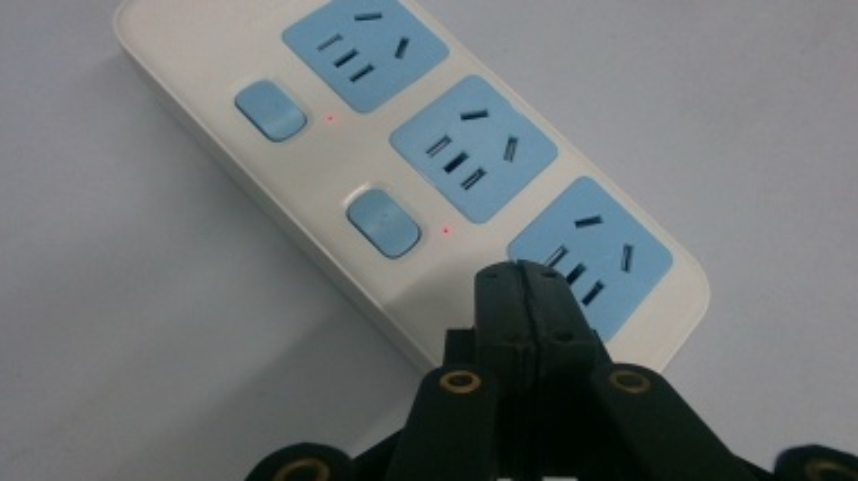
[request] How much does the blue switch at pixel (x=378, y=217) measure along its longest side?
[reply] Approximately 1.9 cm.
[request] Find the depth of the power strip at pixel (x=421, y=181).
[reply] Approximately 12.6 cm.
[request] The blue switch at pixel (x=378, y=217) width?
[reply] Approximately 1.1 cm.
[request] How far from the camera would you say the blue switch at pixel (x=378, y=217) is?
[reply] Approximately 12.2 cm.
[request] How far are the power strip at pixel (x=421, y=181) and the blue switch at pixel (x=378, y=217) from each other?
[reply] Approximately 1.5 cm.
